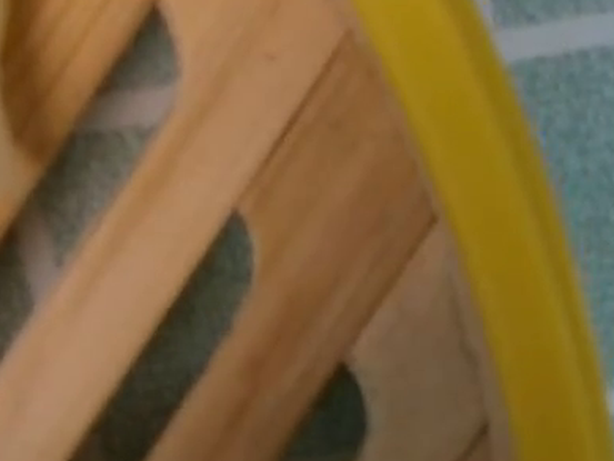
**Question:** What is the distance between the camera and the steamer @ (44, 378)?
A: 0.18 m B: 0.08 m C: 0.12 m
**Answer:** C

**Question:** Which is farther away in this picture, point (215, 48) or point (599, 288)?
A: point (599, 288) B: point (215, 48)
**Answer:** A

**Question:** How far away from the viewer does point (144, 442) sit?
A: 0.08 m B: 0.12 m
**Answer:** B

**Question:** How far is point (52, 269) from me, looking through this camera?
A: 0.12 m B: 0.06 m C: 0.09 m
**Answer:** A

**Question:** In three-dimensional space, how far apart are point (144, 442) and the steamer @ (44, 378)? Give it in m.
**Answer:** 0.01 m

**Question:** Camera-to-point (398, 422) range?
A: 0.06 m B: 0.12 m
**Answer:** B

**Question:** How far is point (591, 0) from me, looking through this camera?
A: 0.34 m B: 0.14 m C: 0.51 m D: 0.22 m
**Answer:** B

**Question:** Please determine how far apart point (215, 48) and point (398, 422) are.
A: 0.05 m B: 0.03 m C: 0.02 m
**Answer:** B

